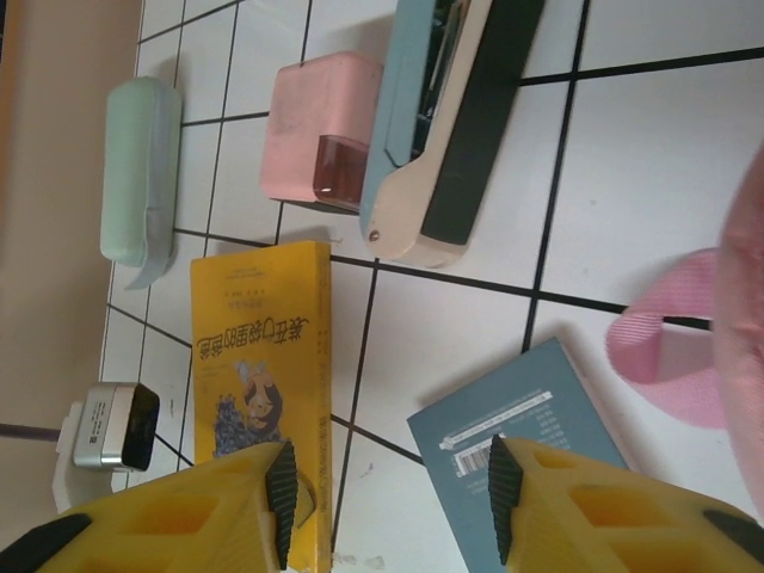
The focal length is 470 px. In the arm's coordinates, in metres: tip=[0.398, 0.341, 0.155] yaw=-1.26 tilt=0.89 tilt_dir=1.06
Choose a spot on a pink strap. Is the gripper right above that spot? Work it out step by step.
Pink strap: at (683, 293)
Spot straight below the gripper: (595, 407)
Offset right in the picture ≈ 0.033 m
Offset up in the picture ≈ 0.043 m
Picture right, in the arm's axes = (cos(yaw), sin(yaw)) = (cos(-1.26), sin(-1.26)) = (0.306, -0.952)
Picture up, in the arm's axes = (-sin(yaw), cos(yaw)) = (0.952, 0.306)
Move = offset right × picture right + offset up × picture up = 0.033 × (0.306, -0.952) + 0.043 × (0.952, 0.306) = (0.051, -0.018) m
Goal = tip + move = (0.398, 0.341) + (0.051, -0.018) = (0.449, 0.323) m
Distance to move = √(0.051² + (-0.018)²) = 0.054 m
Lined up (within 0.02 m)? 0.054 ≥ 0.02, so no
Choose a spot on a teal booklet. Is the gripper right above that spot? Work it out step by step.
Teal booklet: at (531, 399)
Spot straight below the gripper: (595, 407)
Offset right in the picture ≈ -0.027 m
Offset up in the picture ≈ 0.002 m
Picture right, in the arm's axes = (cos(yaw), sin(yaw)) = (cos(-1.26), sin(-1.26)) = (0.306, -0.952)
Picture up, in the arm's axes = (-sin(yaw), cos(yaw)) = (0.952, 0.306)
Move = offset right × picture right + offset up × picture up = -0.027 × (0.306, -0.952) + 0.002 × (0.952, 0.306) = (-0.006, 0.026) m
Goal = tip + move = (0.398, 0.341) + (-0.006, 0.026) = (0.392, 0.367) m
Distance to move = √((-0.006)² + 0.026²) = 0.027 m
Lined up (within 0.02 m)? 0.027 ≥ 0.02, so no
